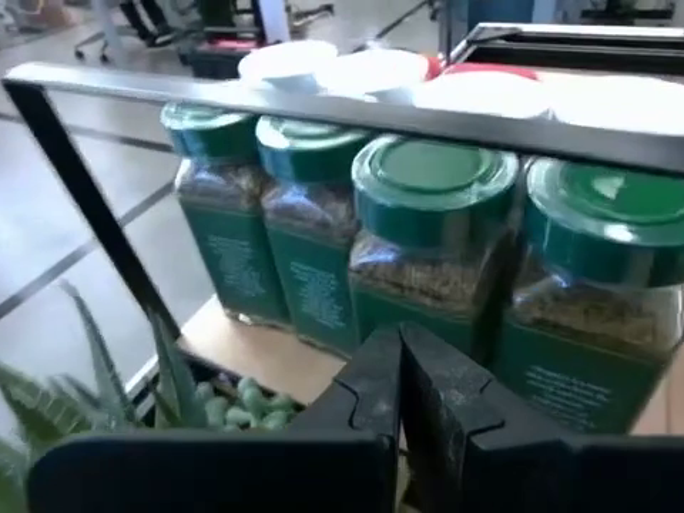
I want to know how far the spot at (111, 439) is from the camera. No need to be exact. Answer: Roughly 0.04 meters.
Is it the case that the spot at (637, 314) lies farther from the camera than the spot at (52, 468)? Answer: Yep
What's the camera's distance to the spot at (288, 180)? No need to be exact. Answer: About 0.16 meters.
